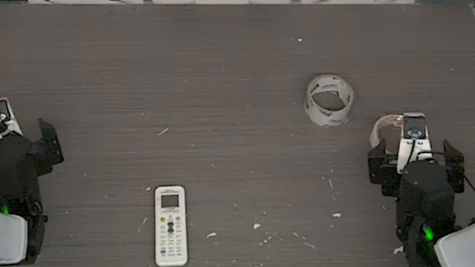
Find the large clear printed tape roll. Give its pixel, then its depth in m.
(321, 116), 1.008 m
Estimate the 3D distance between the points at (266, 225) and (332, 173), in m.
0.154
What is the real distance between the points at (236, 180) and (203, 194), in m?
0.064
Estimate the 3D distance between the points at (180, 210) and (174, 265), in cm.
8.7
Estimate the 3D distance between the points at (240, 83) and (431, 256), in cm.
48.0
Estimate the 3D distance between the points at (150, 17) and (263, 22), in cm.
25.4
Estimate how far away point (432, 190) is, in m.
0.713
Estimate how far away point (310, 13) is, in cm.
124.3
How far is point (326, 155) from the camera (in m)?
1.013
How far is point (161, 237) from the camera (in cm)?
87.7
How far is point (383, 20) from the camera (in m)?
1.260
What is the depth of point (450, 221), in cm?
73.8
